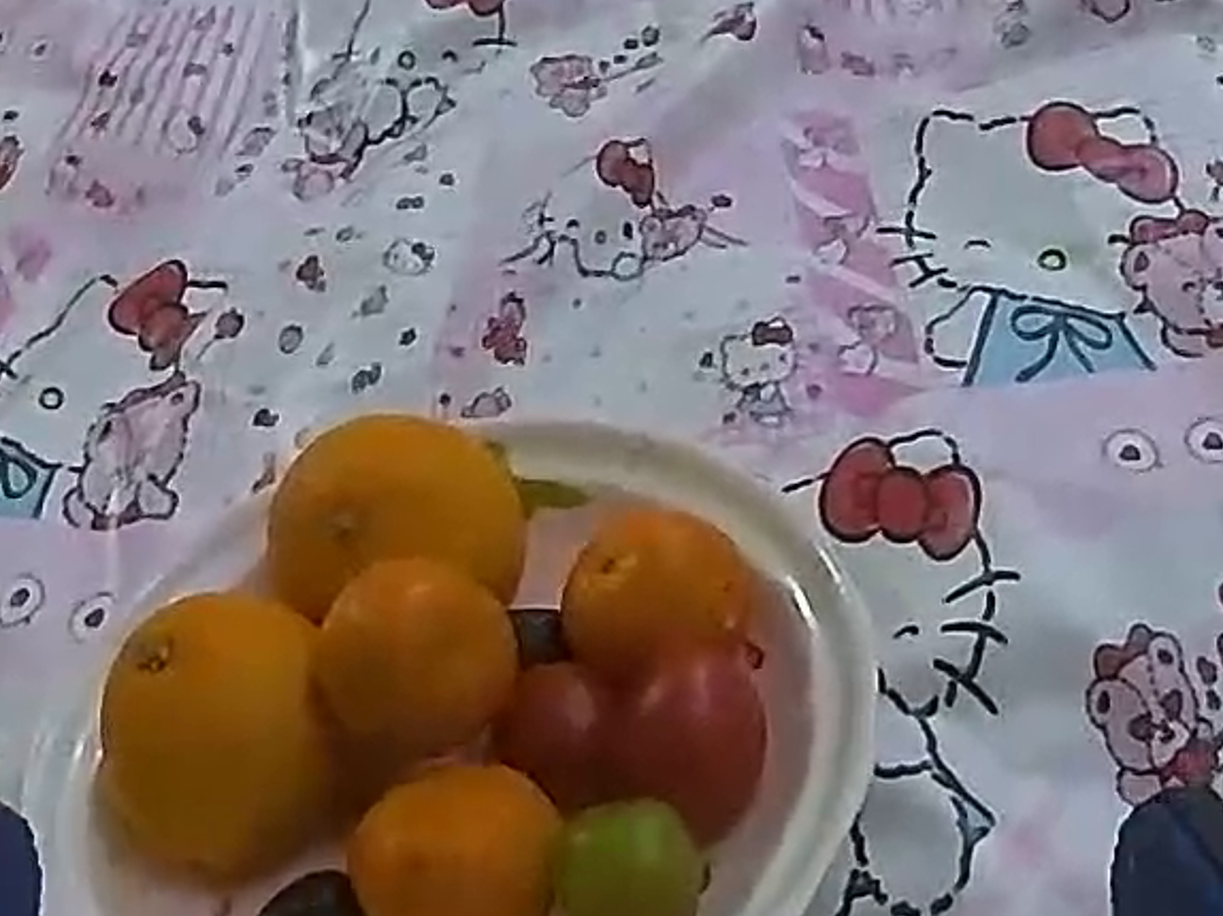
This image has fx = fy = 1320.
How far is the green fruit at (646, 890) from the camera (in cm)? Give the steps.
Actual size: about 2.8 cm
Opposite edges: (556, 886), (702, 893)
Size in pixels = sqrt((702 - 556)^2 + (893 - 886)^2) = 146 px
Depth = focal length * actual size / size in pixels = 1320 * 2.8 / 146 = 25.3 cm
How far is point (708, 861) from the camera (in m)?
0.264
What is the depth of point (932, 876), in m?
0.242
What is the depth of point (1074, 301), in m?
0.354
